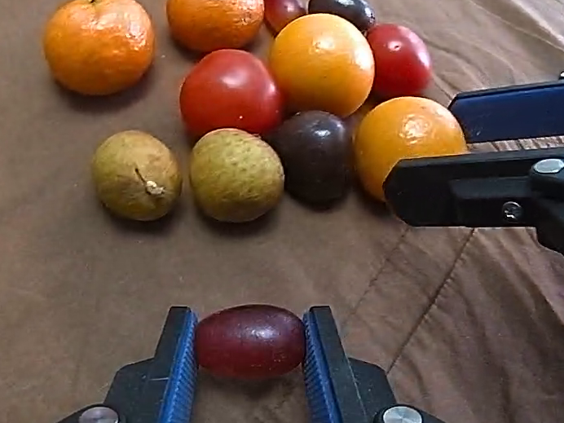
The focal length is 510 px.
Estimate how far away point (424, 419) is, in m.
0.08
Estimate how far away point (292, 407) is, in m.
0.13
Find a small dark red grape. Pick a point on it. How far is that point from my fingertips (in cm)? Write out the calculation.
Where the fingertips would meet: pixel (249, 328), depth ≈ 13.1 cm
Small dark red grape: pixel (250, 341), depth ≈ 11.4 cm
Forward = object depth − fingertip depth = 11.4 − 13.1 = -1.7 cm
Right of the fingertips ≈ 0.0 cm
Down from the fingertips ≈ -0.1 cm
Distance = √(forward² + right² + down²) = √((-1.7)² + 0.0² + (-0.1)²) = 1.7 cm
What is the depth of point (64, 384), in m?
0.12
